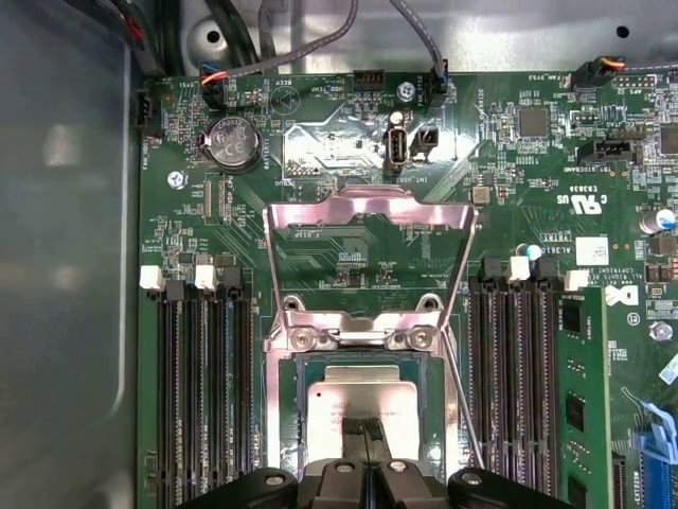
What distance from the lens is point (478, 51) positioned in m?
0.19

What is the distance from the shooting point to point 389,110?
0.565 ft

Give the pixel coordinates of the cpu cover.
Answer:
(368,205)

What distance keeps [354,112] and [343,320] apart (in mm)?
85

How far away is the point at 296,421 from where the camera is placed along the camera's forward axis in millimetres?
165

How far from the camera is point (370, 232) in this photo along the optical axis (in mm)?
170

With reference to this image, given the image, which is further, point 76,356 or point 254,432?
point 254,432

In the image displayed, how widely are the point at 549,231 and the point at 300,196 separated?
0.336 feet

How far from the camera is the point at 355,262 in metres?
0.17

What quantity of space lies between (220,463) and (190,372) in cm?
3.8

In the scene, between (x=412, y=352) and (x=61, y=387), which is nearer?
(x=61, y=387)

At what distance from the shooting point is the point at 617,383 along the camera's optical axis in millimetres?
166

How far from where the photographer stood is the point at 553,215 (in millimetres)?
170

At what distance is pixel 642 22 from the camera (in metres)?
0.19

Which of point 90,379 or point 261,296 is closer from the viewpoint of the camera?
point 90,379

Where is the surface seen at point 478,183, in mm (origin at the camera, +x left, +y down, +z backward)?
(-57, -31, -171)

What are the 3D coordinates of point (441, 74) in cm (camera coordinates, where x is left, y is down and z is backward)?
(-3.7, -6.6, -15.0)

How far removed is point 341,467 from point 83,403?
9.2cm
